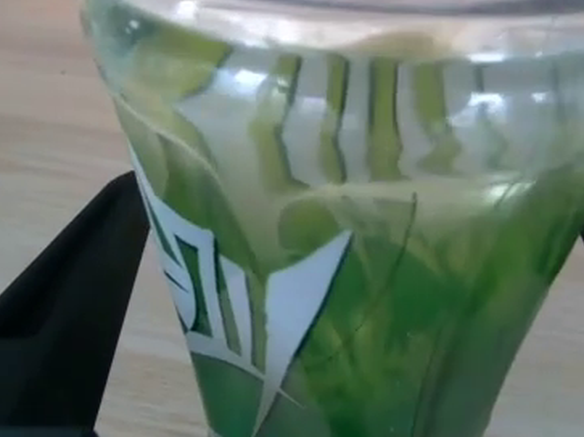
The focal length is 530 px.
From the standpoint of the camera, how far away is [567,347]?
0.198 m

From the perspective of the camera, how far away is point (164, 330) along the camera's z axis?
0.688 ft

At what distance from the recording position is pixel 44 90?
1.189 feet

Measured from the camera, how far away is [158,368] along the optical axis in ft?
0.648

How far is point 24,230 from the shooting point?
0.839ft

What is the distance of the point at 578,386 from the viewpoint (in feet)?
0.611

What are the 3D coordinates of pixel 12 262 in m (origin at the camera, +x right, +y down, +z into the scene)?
(-0.123, 0.019, 0.240)

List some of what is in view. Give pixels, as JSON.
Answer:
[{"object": "bottle", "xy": [378, 235]}]

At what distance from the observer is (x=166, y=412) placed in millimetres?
185

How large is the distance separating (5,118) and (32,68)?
0.071 m

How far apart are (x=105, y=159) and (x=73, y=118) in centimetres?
5.7

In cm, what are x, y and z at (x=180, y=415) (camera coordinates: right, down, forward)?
(-3.8, 6.7, 18.4)

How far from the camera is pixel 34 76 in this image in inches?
14.86
